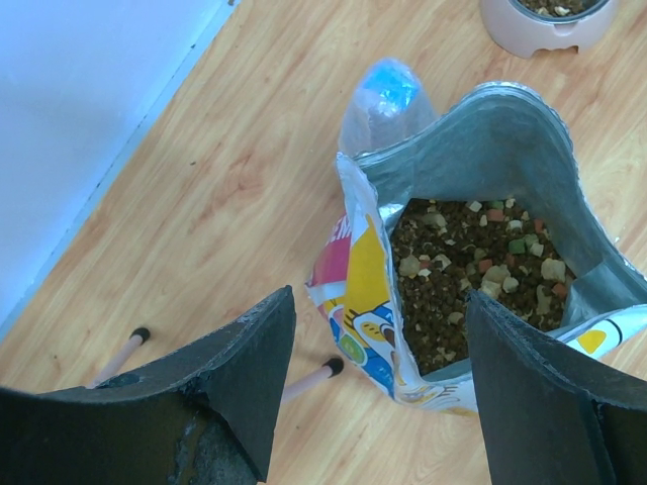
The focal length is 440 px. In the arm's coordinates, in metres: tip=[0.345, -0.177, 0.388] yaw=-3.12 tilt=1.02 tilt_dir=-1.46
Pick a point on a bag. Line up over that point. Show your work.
Bag: pixel (490, 154)
Spot straight below the gripper: (421, 301)
Offset right in the picture ≈ 0.059 m
Offset up in the picture ≈ 0.114 m
Picture right, in the arm's axes = (cos(yaw), sin(yaw)) = (cos(-3.12), sin(-3.12)) = (-1.000, -0.022)
Picture up, in the arm's axes = (-sin(yaw), cos(yaw)) = (0.022, -1.000)
Move = offset right × picture right + offset up × picture up = 0.059 × (-1.000, -0.022) + 0.114 × (0.022, -1.000) = (-0.056, -0.115) m
Target = tip + move = (0.345, -0.177) + (-0.056, -0.115) = (0.289, -0.292) m
Length of the move = √((-0.056)² + (-0.115)²) = 0.128 m
Lined up to begin with (within 0.02 m)? 0.128 ≥ 0.02, so no
